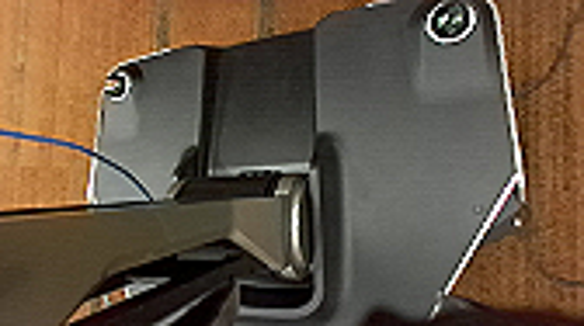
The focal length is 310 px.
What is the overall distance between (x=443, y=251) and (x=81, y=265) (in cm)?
33.9

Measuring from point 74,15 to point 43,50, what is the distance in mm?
168

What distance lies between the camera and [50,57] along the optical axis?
1022mm

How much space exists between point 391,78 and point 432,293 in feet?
0.855

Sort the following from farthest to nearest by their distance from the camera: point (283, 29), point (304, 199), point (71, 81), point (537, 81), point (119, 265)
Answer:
point (71, 81), point (283, 29), point (537, 81), point (304, 199), point (119, 265)

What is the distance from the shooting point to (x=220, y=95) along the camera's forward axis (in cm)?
52.7

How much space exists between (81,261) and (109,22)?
3.410 feet

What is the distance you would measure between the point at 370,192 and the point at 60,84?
42.91 inches

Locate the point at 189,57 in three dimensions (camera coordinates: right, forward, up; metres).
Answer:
(-0.169, 0.523, 0.178)

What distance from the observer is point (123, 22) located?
3.053ft

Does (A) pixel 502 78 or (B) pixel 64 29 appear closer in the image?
(A) pixel 502 78

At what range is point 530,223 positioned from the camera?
1.893ft

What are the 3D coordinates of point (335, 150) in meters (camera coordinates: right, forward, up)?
(0.057, 0.402, 0.016)

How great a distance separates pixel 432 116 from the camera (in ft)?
1.243

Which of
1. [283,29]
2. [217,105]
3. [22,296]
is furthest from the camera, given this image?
[283,29]

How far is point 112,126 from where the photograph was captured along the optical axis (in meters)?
0.555

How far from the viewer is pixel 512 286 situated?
585 mm

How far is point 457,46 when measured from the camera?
15.00 inches

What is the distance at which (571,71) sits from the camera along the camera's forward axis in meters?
0.568

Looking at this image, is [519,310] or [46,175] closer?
[519,310]

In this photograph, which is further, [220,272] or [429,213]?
[429,213]

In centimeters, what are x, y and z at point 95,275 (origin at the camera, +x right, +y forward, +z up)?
(-9.1, 14.5, -5.2)

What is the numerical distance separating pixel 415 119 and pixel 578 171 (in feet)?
1.334
